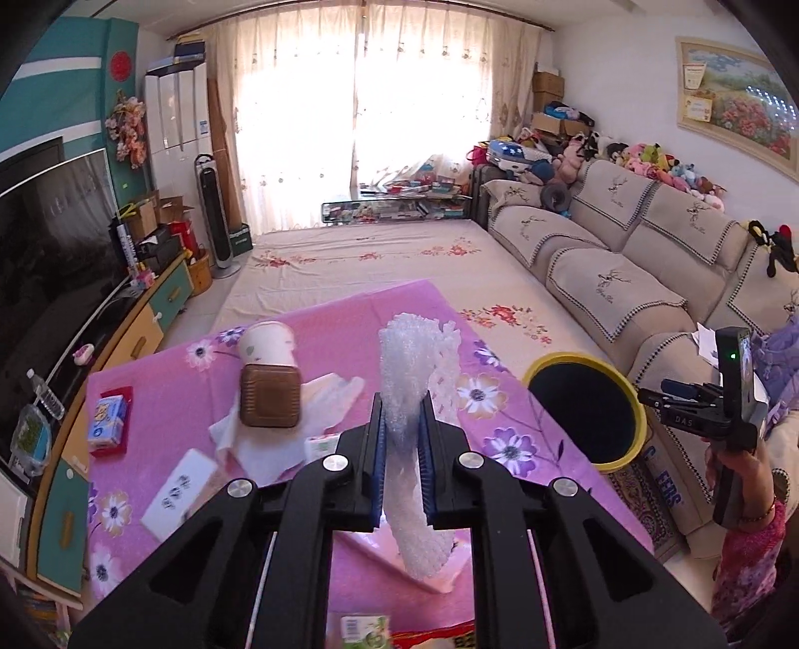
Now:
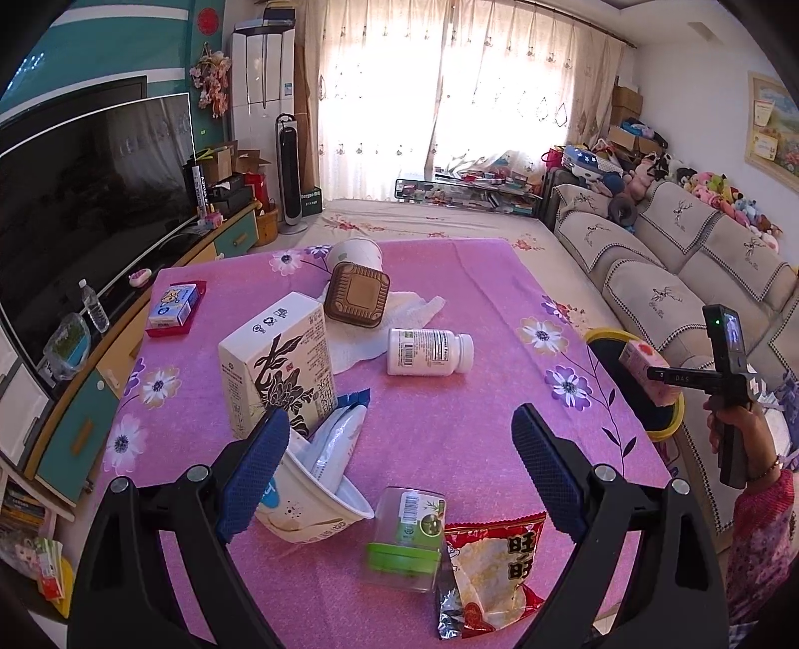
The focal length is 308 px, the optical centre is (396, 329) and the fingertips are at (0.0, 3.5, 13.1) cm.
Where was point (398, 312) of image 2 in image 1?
[318, 400]
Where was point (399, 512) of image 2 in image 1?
[342, 634]
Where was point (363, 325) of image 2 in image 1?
[282, 427]
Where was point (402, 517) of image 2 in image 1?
[346, 638]
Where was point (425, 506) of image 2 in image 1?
[366, 626]
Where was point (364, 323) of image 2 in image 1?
[282, 426]
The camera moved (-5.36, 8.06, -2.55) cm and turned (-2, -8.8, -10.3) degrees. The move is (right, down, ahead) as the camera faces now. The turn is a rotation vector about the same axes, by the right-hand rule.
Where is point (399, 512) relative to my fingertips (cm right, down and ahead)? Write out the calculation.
In image 1: (342, 634)
Lens distortion: too large to triangulate
Depth by eye ~ 16.7 cm
Right of the camera ~ 0.2 cm
Down from the camera ~ 11.4 cm
From the fingertips = (right, down, depth) - fingertips = (0.2, 11.4, 16.7) - (0.0, 3.5, 13.1) = (0.2, 7.9, 3.6) cm
Would the fingertips close on that exact spot? no
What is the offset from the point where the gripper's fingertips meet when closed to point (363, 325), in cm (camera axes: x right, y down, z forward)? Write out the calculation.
In image 1: (282, 427)
Lens distortion: too large to triangulate
Depth by eye ~ 35.5 cm
Right of the camera = (x - centre x) * depth / focal length = (363 - 396) * 35.5 / 308 = -3.8 cm
Down from the camera = (y - centre y) * depth / focal length = (325 - 329) * 35.5 / 308 = -0.5 cm
From the fingertips = (right, down, depth) - fingertips = (-3.8, -0.5, 35.5) - (0.0, 3.5, 13.1) = (-3.8, -4.0, 22.4) cm
Would the fingertips close on that exact spot? no
